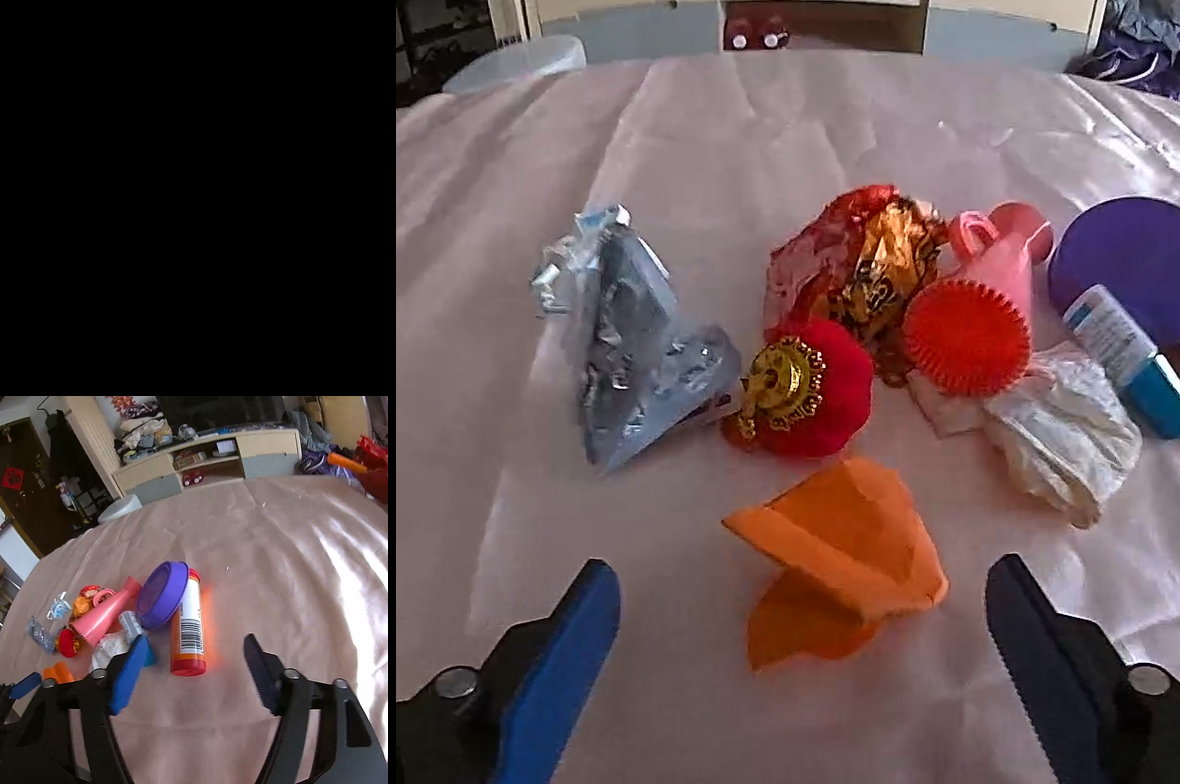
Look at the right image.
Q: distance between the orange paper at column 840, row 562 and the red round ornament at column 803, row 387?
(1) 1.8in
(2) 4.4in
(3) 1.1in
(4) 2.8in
1
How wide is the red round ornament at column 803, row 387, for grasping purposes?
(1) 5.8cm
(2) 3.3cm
2
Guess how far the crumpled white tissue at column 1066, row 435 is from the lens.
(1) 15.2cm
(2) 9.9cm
1
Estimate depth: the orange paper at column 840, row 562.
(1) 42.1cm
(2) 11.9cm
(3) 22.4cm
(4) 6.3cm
2
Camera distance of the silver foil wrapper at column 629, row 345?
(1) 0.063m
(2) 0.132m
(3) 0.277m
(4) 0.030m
2
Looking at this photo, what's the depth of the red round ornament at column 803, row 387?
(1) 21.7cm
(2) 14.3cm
2
